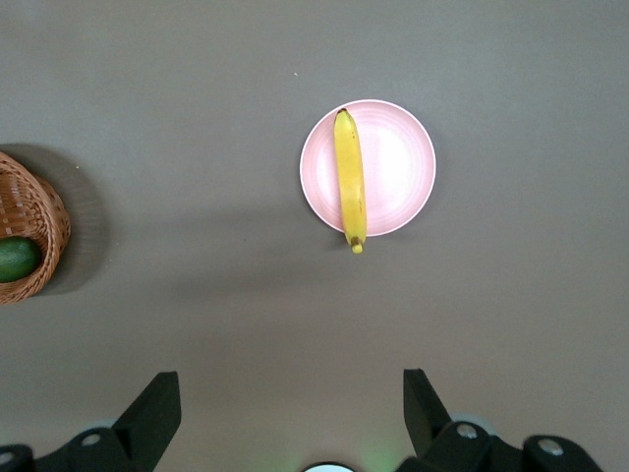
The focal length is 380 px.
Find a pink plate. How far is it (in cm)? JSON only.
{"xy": [396, 147], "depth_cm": 55.4}
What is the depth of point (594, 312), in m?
0.605
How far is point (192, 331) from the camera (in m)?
0.650
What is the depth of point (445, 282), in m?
0.607
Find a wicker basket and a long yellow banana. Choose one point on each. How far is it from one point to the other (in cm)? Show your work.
Wicker basket: at (33, 213), depth ~ 60.3 cm
Long yellow banana: at (346, 133), depth ~ 51.0 cm
Gap across the image ~ 50.3 cm
Depth gap = 60.3 - 51.0 = 9.3 cm
Distance = sqrt(gap across the image**2 + depth gap**2) = sqrt(50.3**2 + 9.3**2) = 51.2 cm
